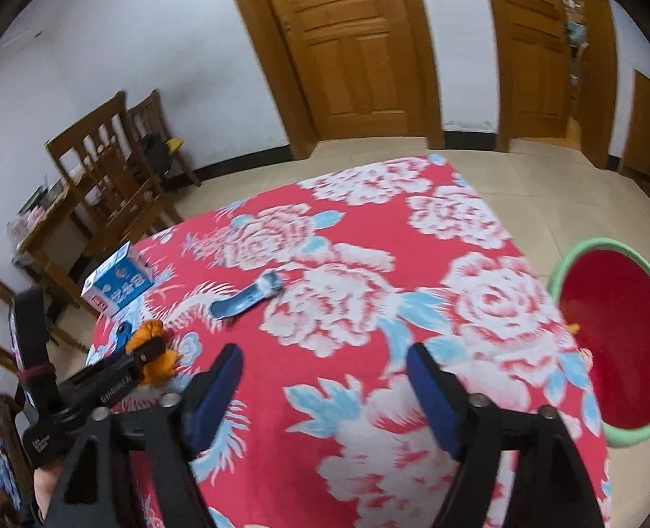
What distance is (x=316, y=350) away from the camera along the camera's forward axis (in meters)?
0.201

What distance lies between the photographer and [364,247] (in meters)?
0.263

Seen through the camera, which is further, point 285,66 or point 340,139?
point 340,139

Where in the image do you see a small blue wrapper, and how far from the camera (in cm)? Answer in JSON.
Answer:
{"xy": [246, 301], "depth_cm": 24.3}

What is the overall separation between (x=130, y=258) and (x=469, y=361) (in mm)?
390

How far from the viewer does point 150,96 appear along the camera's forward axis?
1.365m

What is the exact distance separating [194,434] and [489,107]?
173.7 centimetres

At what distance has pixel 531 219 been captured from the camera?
0.911 meters

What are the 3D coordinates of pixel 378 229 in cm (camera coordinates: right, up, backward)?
(5.6, 3.6, -27.5)

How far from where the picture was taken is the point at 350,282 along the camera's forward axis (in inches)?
9.35

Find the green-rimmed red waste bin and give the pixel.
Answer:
(614, 340)

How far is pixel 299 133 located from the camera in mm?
1639

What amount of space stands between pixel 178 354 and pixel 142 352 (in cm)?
4.5

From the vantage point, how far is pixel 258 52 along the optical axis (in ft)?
3.864

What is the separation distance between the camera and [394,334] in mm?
193

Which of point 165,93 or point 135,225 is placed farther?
point 165,93

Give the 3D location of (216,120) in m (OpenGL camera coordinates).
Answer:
(-0.755, 1.020, -1.581)

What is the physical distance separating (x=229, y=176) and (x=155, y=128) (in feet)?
2.501
